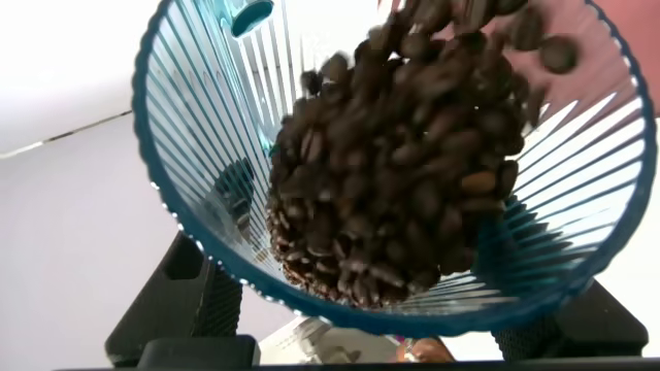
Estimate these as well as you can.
1. I'm trying to tell which is farther from the camera, the spot at [25, 52] or the spot at [40, 301].
The spot at [40, 301].
2. Estimate how far from the lens the spot at [22, 91] is.
43.0 centimeters.
3. Distance of the spot at [109, 131] from the lens?
53.9 centimeters.
4. Tell me if the spot at [602, 341] is farther away than the spot at [60, 62]. Reply YES or NO.
NO.
5. How far is it from the spot at [25, 52] over to the spot at [40, 301]?
33.7 centimeters.
6. Judging from the image, how far is the spot at [109, 131] from the spot at [602, 341]?
63.4 centimeters.
7. Estimate, in the real 3D scene, the distance from the spot at [33, 228] to the spot at [22, 91].
19.8 centimeters.
